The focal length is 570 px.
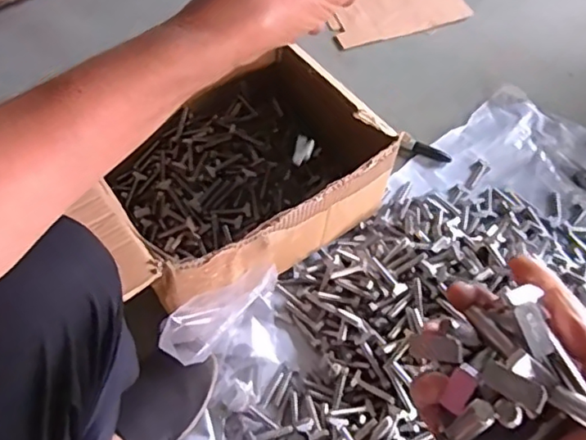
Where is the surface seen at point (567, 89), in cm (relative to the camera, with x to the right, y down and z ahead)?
(44.6, -22.2, 98.8)

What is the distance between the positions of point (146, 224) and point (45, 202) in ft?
1.706

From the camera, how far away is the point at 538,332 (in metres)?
0.266

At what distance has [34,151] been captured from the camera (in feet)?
0.779

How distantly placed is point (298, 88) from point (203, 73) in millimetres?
588

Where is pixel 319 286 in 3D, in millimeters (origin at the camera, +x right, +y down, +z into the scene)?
(30, 82, 778)

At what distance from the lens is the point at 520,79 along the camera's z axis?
3.240ft

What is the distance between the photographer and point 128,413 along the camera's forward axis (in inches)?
25.17

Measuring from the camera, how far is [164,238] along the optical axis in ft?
2.435

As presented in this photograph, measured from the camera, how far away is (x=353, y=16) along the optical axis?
40.10 inches

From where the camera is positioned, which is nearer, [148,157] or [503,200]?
[148,157]

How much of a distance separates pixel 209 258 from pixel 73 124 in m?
0.373

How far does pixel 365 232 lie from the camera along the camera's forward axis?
82.7 centimetres

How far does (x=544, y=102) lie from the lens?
96.8 centimetres

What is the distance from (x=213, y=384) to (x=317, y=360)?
0.455 ft

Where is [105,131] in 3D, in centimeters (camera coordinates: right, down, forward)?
(-8.6, -4.1, 24.8)

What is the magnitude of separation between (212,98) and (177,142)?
8.7cm

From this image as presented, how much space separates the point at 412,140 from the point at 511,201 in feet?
0.526

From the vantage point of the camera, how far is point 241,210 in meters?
0.760
